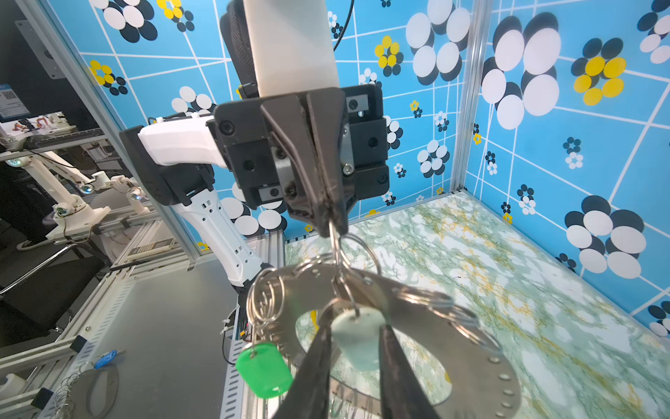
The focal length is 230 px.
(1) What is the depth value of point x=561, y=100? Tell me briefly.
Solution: Roughly 54.8cm from the viewpoint.
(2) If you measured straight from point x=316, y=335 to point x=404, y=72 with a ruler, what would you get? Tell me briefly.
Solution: About 75.7cm, straight-line.
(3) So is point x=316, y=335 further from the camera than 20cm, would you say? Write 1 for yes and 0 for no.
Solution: 0
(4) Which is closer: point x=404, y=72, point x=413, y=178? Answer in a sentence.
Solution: Point x=404, y=72 is closer to the camera.
